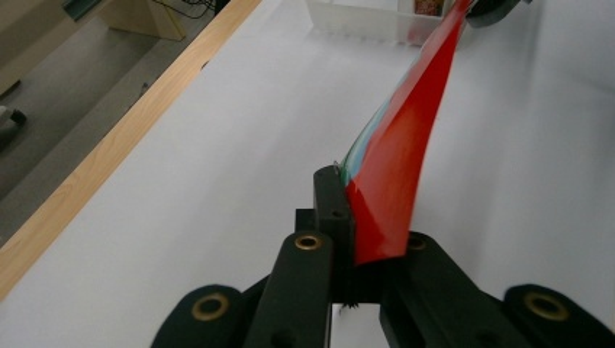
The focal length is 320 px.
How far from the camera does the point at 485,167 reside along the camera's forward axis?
299mm

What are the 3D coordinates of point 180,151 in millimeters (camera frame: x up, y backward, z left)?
(28, -384, 155)

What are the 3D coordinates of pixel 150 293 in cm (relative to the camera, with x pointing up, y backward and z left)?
(-11.4, -29.8, 15.0)

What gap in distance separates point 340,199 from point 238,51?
1.411ft

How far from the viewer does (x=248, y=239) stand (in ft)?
1.010

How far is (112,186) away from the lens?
0.375 meters

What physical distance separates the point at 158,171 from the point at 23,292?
0.582 ft

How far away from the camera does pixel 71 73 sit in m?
1.628

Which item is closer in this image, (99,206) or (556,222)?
(556,222)

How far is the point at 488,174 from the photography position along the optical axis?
0.967 ft

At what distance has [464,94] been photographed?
1.144 feet

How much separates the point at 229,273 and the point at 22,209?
1.383 meters

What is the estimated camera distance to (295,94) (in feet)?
1.304

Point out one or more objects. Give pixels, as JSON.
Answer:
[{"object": "red film", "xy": [398, 161]}]

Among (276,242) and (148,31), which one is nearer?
(276,242)

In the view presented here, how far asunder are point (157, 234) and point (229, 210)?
81 mm

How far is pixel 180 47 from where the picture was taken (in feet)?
5.169

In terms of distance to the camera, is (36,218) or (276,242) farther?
(36,218)
